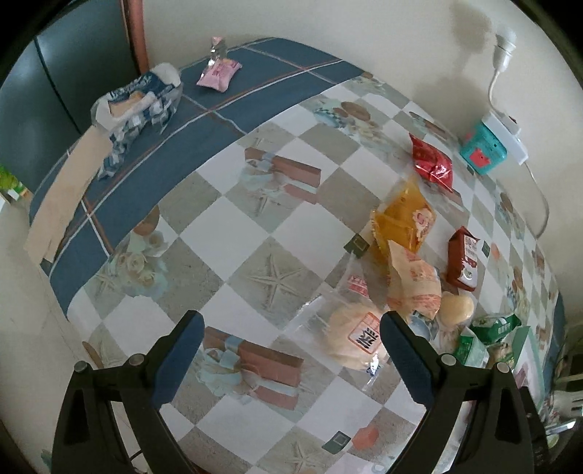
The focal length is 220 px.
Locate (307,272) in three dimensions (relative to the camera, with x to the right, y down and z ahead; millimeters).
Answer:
(16, 20, 205)

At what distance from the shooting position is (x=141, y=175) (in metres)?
0.21

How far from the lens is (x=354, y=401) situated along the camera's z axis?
0.555 ft

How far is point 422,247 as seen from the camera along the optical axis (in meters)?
0.23

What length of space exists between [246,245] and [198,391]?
0.467 feet

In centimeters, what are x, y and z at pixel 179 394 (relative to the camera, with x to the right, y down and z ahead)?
(-9.8, 12.7, 15.0)

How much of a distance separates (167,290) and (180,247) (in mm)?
42

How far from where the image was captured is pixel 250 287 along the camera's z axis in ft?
0.63

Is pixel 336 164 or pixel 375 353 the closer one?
pixel 375 353

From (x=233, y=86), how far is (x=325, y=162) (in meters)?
0.21

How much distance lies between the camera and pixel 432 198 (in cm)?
26.2

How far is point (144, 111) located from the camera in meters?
0.18

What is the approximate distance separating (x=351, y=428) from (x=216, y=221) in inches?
9.55

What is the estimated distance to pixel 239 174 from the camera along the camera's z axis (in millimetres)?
228

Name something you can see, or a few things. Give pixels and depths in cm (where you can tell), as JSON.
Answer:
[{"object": "dark cabinet", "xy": [55, 91]}, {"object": "pink packet", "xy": [219, 73], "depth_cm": 25.3}, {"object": "wrapped bun", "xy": [355, 335], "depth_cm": 14.5}, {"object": "blue-white bag", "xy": [137, 106], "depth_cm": 21.2}]

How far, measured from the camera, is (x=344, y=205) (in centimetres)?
23.4

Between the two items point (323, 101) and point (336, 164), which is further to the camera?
point (323, 101)

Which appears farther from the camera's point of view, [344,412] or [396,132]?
[396,132]
